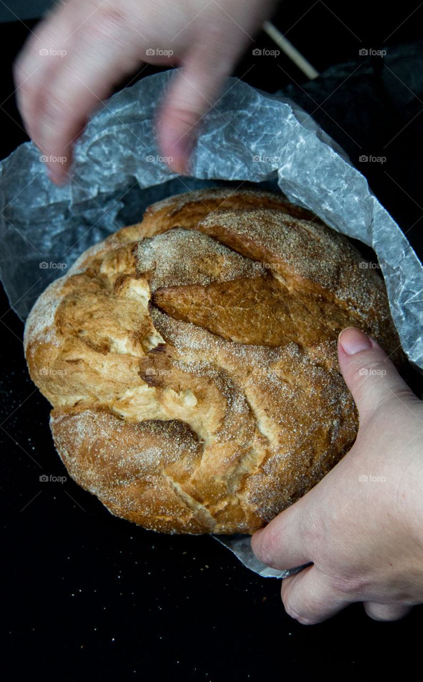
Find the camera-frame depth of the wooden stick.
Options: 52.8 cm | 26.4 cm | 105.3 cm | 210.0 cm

52.8 cm

